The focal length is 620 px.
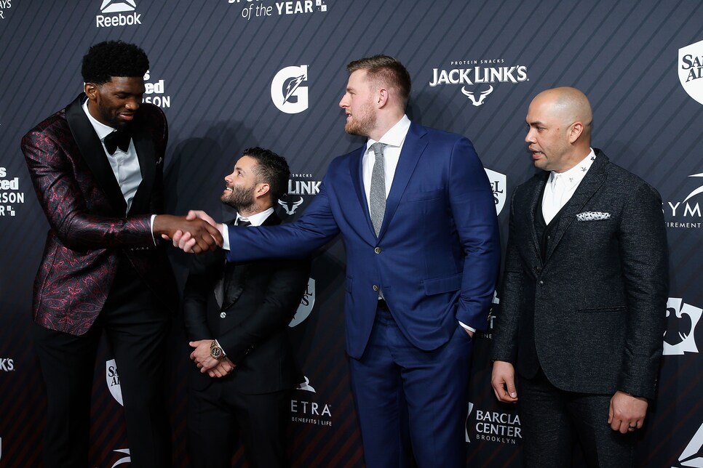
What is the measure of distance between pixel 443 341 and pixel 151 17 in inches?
85.8

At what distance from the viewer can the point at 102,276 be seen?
255cm

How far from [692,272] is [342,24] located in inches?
72.8

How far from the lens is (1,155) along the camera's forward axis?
3355 millimetres

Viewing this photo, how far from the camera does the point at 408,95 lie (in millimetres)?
2535

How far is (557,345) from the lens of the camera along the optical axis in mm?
2137

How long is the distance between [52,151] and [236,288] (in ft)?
2.92

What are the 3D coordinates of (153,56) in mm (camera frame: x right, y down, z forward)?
(-998, -899, 3152)

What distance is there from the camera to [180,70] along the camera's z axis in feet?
10.2

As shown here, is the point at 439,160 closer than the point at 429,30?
Yes

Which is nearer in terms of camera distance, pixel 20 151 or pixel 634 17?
pixel 634 17

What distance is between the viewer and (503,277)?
7.95 feet

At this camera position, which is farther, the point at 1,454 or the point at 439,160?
the point at 1,454

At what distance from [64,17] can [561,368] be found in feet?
9.63

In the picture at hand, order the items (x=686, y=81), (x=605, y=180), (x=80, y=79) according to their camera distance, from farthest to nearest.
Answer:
(x=80, y=79)
(x=686, y=81)
(x=605, y=180)

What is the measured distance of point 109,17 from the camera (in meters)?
3.18

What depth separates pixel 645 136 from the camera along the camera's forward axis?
99.6 inches

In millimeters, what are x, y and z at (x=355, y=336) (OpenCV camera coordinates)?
(15, 390, 2379)

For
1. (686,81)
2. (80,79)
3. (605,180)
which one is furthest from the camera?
(80,79)

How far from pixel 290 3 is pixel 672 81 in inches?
67.1

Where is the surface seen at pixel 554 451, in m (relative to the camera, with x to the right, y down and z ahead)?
(0.73, 0.78, 2.24)

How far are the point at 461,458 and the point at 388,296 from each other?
0.69 meters

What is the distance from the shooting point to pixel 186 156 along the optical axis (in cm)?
314
